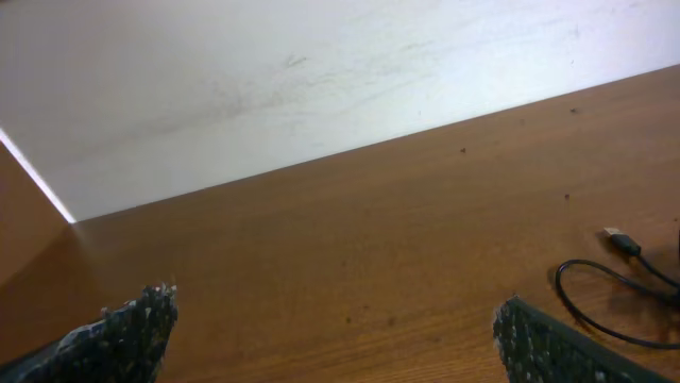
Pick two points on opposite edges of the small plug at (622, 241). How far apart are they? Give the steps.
Real size ≈ 3.7 cm
Endpoints: (605, 227), (639, 255)
Size in the image = √((639 - 605)² + (255 - 227)²) = 44 px
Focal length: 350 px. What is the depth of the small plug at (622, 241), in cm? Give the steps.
Distance = focal length × real size / size in the image = 350 × 3.7 / 44 = 29.4 cm
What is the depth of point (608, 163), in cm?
40.6
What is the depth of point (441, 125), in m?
0.62
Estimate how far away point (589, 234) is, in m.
0.32
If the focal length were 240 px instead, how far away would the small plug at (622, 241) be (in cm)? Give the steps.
Distance = focal length × real size / size in the image = 240 × 3.7 / 44 = 20.2 cm
